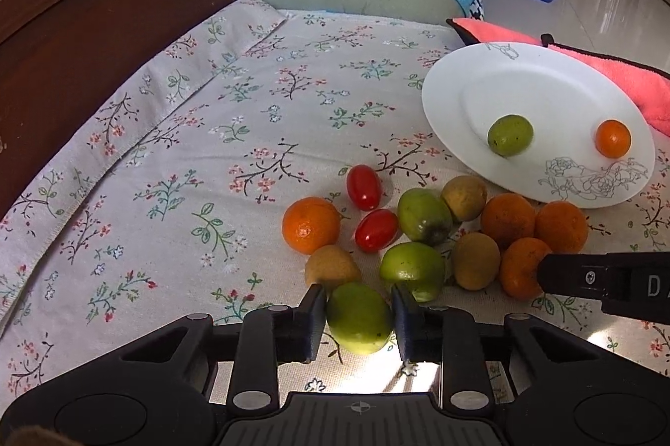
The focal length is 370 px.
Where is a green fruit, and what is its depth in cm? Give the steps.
Position in the image: (360, 318)
Edge pixels: (341, 345), (376, 292)
Apparent size = √((376 − 341)² + (345 − 292)²) = 64 px
True size ≈ 2.6 cm
Distance from the camera = focal length × true size / apparent size = 370 × 2.6 / 64 = 15.0 cm
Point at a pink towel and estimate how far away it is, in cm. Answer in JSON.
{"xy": [669, 105], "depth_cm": 27.0}
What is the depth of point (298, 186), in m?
0.238
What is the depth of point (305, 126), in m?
0.277
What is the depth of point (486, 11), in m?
1.269
